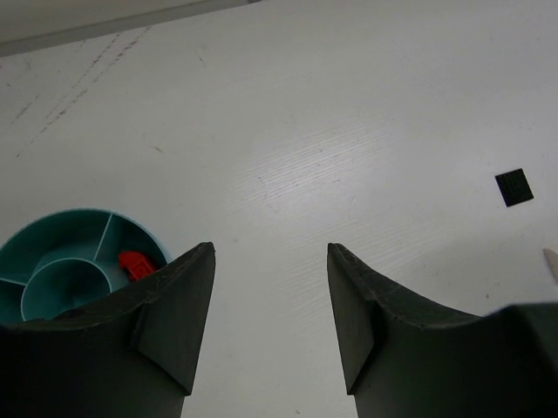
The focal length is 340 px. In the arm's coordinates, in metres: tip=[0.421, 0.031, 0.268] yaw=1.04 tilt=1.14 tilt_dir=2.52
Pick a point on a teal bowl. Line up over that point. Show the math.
Teal bowl: at (58, 263)
Where the gripper would land: (237, 279)
Gap right in the image ~ -0.143 m
Gap up in the image ~ 0.007 m
Image right, in the arm's axes = (cos(yaw), sin(yaw)) = (cos(1.04), sin(1.04)) = (0.506, 0.862)
Image up, in the arm's axes = (-sin(yaw), cos(yaw)) = (-0.862, 0.506)
Move = gap right * image right + gap up * image up = -0.143 * (0.506, 0.862) + 0.007 * (-0.862, 0.506) = (-0.078, -0.120) m
New position = tip + move = (0.421, 0.031) + (-0.078, -0.120) = (0.343, -0.089) m
Distance to move = sqrt((-0.078)**2 + (-0.120)**2) = 0.143 m
Lined up before moving (within 0.02 m)? 0.143 >= 0.02, so no
